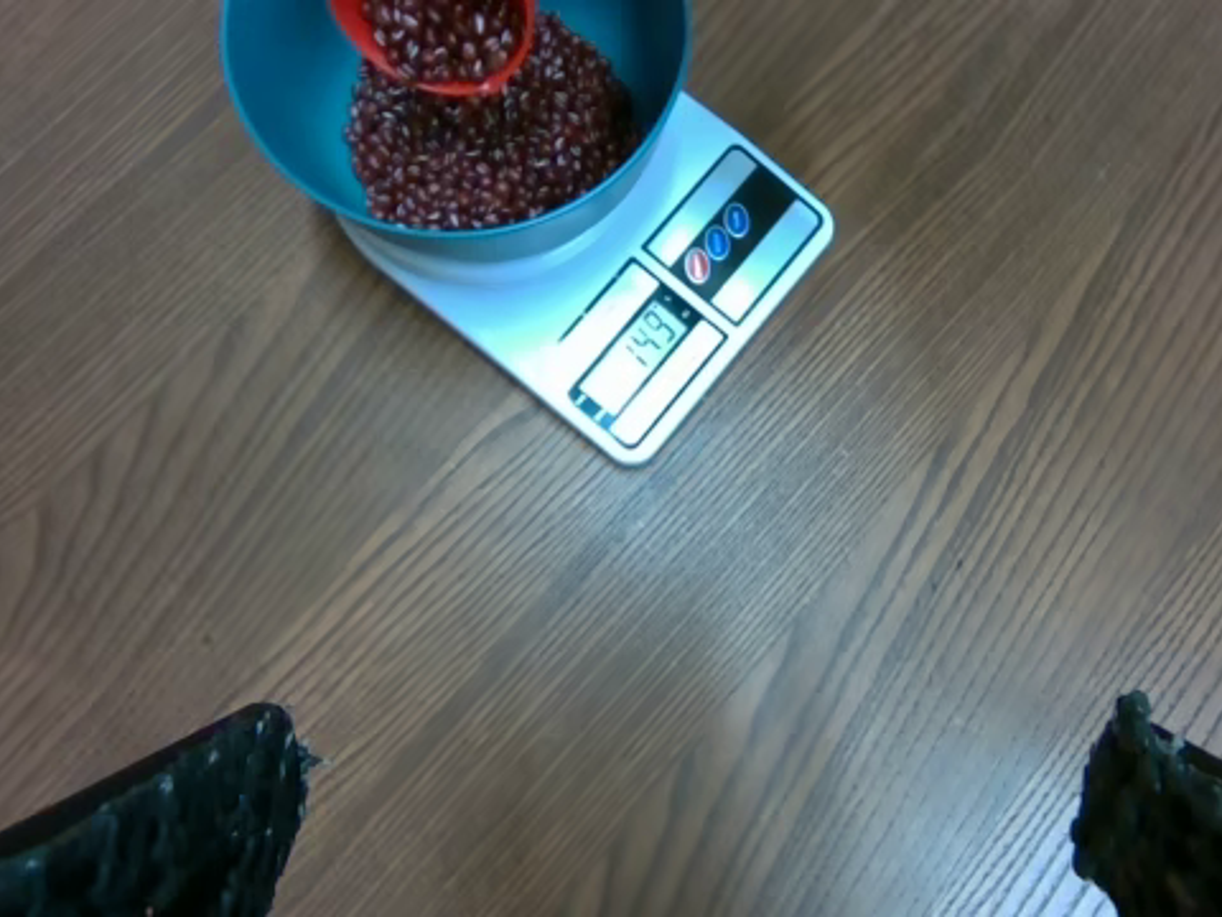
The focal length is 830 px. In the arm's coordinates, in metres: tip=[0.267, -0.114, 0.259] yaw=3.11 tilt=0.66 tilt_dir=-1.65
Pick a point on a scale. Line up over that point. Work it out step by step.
Scale: pixel (614, 319)
Spot straight below the gripper: (678, 664)
Offset right in the image ≈ -0.031 m
Offset up in the image ≈ 0.148 m
Image right, in the arm's axes = (cos(yaw), sin(yaw)) = (cos(3.11), sin(3.11)) = (-1.000, 0.032)
Image up, in the arm's axes = (-sin(yaw), cos(yaw)) = (-0.032, -1.000)
Move = offset right · image right + offset up · image up = -0.031 · (-1.000, 0.032) + 0.148 · (-0.032, -1.000) = (0.026, -0.149) m
Target = tip + move = (0.267, -0.114) + (0.026, -0.149) = (0.293, -0.263) m
Distance to move = √(0.026² + (-0.149)²) = 0.151 m
Already lined up (within 0.02 m)? 0.151 ≥ 0.02, so no
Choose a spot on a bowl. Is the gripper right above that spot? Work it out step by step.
Bowl: pixel (291, 59)
Spot straight below the gripper: (678, 664)
Offset right in the image ≈ -0.156 m
Offset up in the image ≈ 0.230 m
Image right, in the arm's axes = (cos(yaw), sin(yaw)) = (cos(3.11), sin(3.11)) = (-1.000, 0.032)
Image up, in the arm's axes = (-sin(yaw), cos(yaw)) = (-0.032, -1.000)
Move = offset right · image right + offset up · image up = -0.156 · (-1.000, 0.032) + 0.230 · (-0.032, -1.000) = (0.149, -0.235) m
Target = tip + move = (0.267, -0.114) + (0.149, -0.235) = (0.416, -0.349) m
Distance to move = √(0.149² + (-0.235)²) = 0.278 m
Lined up (within 0.02 m)? 0.278 ≥ 0.02, so no
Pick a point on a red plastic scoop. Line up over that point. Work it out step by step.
Red plastic scoop: pixel (406, 36)
Spot straight below the gripper: (678, 664)
Offset right in the image ≈ -0.093 m
Offset up in the image ≈ 0.202 m
Image right, in the arm's axes = (cos(yaw), sin(yaw)) = (cos(3.11), sin(3.11)) = (-1.000, 0.032)
Image up, in the arm's axes = (-sin(yaw), cos(yaw)) = (-0.032, -1.000)
Move = offset right · image right + offset up · image up = -0.093 · (-1.000, 0.032) + 0.202 · (-0.032, -1.000) = (0.087, -0.205) m
Target = tip + move = (0.267, -0.114) + (0.087, -0.205) = (0.354, -0.319) m
Distance to move = √(0.087² + (-0.205)²) = 0.223 m
Already lined up (within 0.02 m)? 0.223 ≥ 0.02, so no
